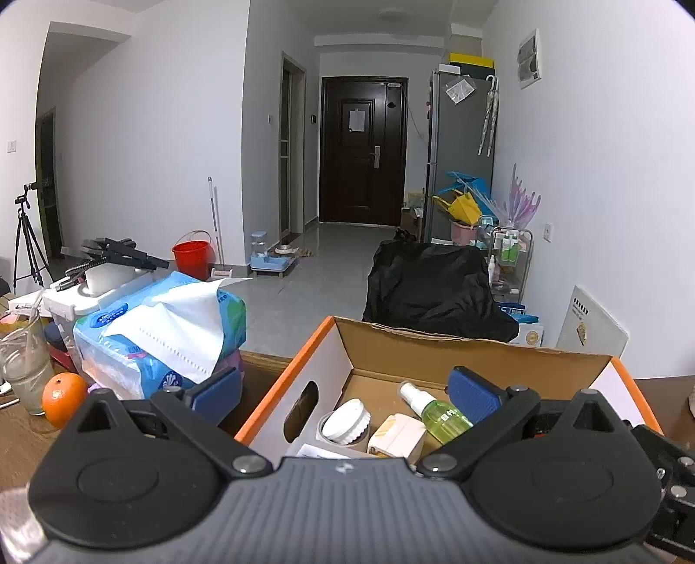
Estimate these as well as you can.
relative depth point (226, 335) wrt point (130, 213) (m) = -2.26
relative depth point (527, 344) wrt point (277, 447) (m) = 1.13
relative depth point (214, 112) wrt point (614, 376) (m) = 1.87
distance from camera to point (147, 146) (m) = 2.26
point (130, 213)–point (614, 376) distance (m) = 3.34
